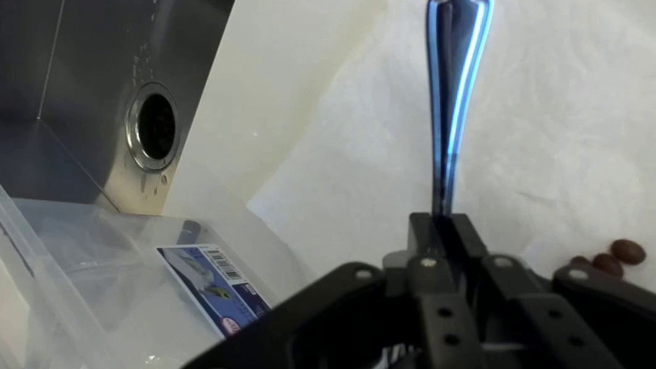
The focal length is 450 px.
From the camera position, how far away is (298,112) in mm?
251

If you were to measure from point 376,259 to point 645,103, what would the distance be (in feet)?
0.424

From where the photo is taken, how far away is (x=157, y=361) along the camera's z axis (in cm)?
17.5

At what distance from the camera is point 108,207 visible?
67.1cm

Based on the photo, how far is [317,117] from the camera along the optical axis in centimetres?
24.3

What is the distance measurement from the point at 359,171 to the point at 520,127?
0.080m

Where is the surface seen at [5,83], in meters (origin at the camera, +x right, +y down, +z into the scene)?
(-0.500, -0.156, 0.745)

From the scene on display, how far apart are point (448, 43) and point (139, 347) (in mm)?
156

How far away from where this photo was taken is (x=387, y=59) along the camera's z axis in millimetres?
217

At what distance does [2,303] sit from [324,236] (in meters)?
0.429

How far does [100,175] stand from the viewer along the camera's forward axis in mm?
697

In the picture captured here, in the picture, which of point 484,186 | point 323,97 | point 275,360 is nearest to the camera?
point 275,360

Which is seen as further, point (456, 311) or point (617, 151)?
point (617, 151)

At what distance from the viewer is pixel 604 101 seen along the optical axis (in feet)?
0.532

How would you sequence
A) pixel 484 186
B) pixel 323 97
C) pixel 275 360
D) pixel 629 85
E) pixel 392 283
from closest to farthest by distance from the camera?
pixel 275 360
pixel 392 283
pixel 629 85
pixel 484 186
pixel 323 97

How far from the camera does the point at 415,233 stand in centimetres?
14.9

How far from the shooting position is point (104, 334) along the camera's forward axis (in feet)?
0.533

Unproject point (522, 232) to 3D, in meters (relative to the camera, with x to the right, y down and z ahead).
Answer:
(0.079, 0.020, 0.180)

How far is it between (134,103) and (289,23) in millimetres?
461

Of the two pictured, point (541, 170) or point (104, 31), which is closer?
point (541, 170)

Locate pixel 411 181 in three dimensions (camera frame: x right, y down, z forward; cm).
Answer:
(3.9, -0.1, 21.0)

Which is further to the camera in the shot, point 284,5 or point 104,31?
point 104,31
